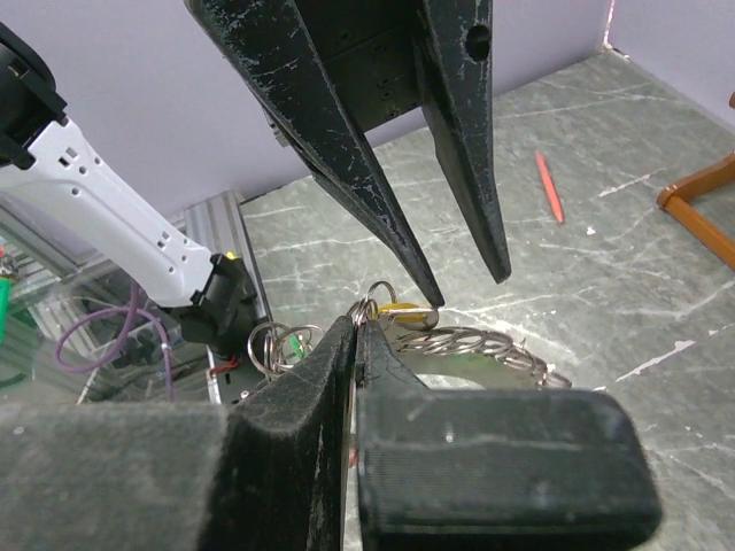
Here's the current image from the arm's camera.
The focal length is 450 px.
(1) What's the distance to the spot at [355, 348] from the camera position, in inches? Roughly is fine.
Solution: 5 inches.
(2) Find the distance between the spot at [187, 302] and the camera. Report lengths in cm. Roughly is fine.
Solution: 46 centimeters.
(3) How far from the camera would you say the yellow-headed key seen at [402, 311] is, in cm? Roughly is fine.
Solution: 16 centimeters.
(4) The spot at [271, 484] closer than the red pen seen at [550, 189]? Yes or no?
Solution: Yes.
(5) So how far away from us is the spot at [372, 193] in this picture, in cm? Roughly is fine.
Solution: 14 centimeters.
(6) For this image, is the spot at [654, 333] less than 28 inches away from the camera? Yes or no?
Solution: Yes.
